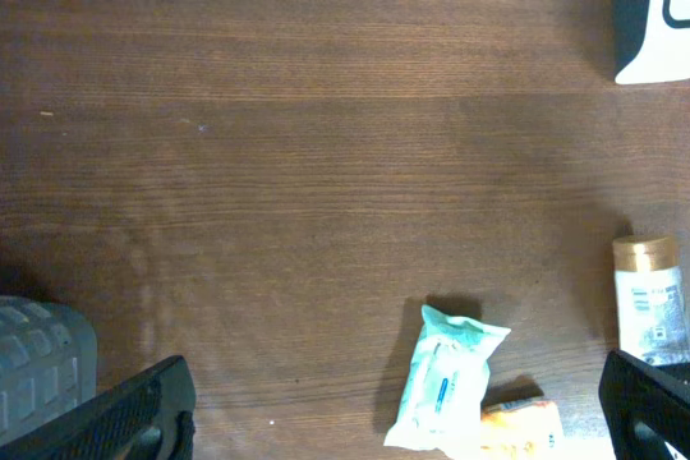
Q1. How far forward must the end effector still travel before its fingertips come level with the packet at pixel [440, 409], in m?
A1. Along the gripper's pointing direction, the packet at pixel [440, 409] lies ahead of the fingertips by 0.175 m.

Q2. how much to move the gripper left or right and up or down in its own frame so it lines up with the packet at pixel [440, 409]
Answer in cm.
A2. Aligning the claw with the packet at pixel [440, 409] in the gripper's own frame takes 3.4 cm to the right and 21.6 cm down.

